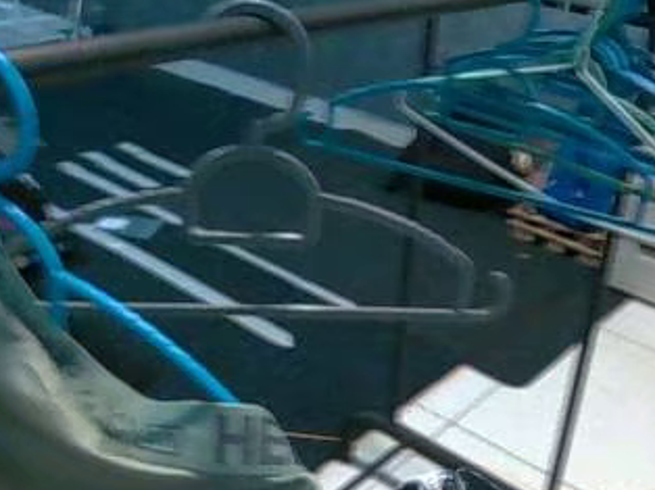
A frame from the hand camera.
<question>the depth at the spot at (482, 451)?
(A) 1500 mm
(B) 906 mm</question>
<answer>A</answer>
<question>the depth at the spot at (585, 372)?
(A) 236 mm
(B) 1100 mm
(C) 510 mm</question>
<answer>B</answer>
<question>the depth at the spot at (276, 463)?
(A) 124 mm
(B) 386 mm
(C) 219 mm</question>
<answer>B</answer>
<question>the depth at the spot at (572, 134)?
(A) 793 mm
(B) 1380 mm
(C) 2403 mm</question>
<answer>A</answer>
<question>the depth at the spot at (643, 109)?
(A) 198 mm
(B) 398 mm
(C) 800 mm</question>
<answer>C</answer>
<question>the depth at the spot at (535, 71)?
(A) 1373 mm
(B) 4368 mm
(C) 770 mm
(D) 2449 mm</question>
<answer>C</answer>
